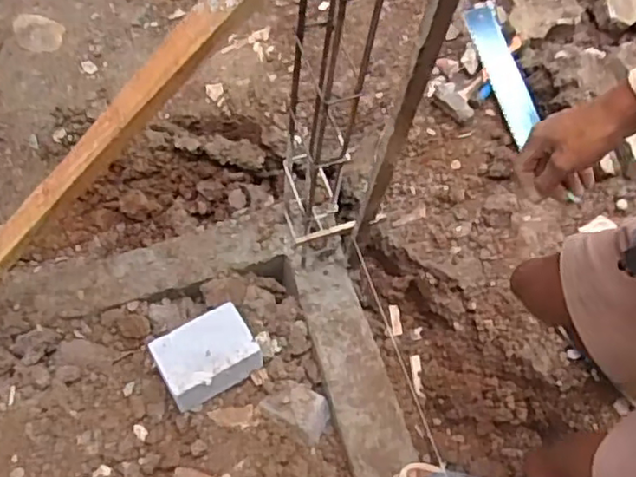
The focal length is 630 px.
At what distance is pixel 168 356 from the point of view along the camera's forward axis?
1.298m

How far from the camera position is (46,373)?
4.421 ft

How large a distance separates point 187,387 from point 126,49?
84.5 cm

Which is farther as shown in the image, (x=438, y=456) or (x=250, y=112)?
(x=250, y=112)

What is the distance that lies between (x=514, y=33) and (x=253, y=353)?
0.964 meters

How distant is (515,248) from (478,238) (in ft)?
0.260

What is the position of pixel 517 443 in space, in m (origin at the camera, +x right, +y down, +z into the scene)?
(0.418, 0.428, 1.324)

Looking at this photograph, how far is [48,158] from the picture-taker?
1.529m

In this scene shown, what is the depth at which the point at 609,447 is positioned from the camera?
2.205 feet

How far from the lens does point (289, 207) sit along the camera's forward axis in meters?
1.492

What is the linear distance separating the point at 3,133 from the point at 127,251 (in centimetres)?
40.5

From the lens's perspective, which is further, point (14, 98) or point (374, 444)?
point (14, 98)

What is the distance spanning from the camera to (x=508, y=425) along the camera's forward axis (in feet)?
4.408

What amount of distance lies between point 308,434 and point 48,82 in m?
1.026

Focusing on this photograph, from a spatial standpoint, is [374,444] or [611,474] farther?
[374,444]

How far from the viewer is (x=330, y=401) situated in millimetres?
1395

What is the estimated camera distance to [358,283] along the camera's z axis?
150.4 cm

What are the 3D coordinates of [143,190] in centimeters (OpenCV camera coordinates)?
(-42.0, -11.6, 152.3)

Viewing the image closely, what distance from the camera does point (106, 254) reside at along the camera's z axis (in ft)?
4.844

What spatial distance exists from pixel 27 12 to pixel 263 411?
116.1 cm

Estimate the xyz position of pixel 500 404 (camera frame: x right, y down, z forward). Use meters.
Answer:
(0.385, 0.350, 1.337)

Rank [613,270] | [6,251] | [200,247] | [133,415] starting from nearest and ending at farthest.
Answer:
1. [613,270]
2. [6,251]
3. [133,415]
4. [200,247]

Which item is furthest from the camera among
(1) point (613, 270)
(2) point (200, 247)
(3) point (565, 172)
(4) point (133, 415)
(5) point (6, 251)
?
(2) point (200, 247)
